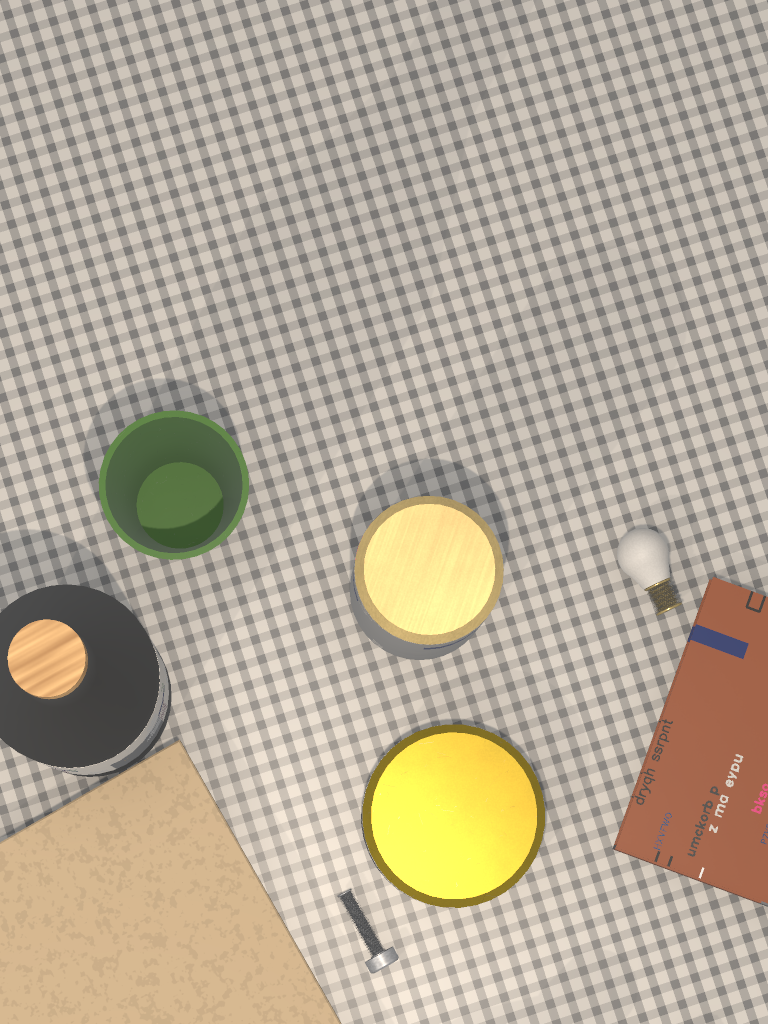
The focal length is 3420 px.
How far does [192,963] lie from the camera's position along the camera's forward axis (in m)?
1.583

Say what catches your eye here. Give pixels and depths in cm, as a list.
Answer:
- cup (173, 485): 162.6 cm
- can (453, 816): 158.2 cm

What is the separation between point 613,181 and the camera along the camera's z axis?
65.00 inches

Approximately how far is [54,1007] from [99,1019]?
0.071ft

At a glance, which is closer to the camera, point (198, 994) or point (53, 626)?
point (53, 626)

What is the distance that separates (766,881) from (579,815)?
9.3cm

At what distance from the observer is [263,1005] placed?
1.582 metres

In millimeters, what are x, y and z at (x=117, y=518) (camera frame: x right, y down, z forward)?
(-121, 3, 1548)

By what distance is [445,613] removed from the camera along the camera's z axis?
4.937 feet

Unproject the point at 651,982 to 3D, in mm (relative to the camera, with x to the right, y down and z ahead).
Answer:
(126, 222, 1612)

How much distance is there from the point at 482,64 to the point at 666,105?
0.299 ft

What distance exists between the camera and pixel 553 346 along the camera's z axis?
5.386ft

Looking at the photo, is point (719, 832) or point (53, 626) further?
point (719, 832)

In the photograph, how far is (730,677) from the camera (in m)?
1.613

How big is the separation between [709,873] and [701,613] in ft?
0.401

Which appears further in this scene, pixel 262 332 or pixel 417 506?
pixel 262 332

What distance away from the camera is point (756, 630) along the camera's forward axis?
1.616 meters

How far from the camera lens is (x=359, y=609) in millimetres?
1554
